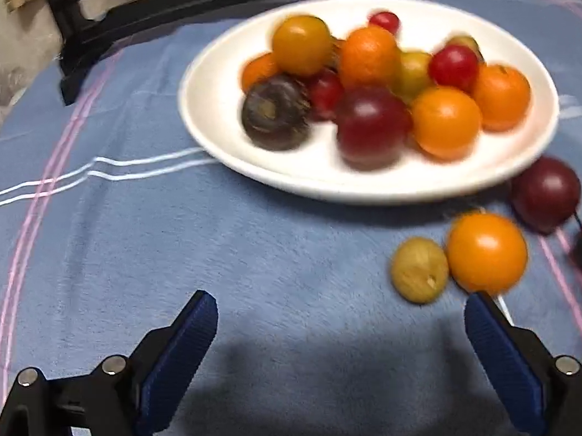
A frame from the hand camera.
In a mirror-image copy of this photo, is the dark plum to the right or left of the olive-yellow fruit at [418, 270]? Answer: left
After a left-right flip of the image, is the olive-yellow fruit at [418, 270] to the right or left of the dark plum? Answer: right
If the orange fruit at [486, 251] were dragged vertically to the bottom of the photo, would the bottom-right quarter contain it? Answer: yes
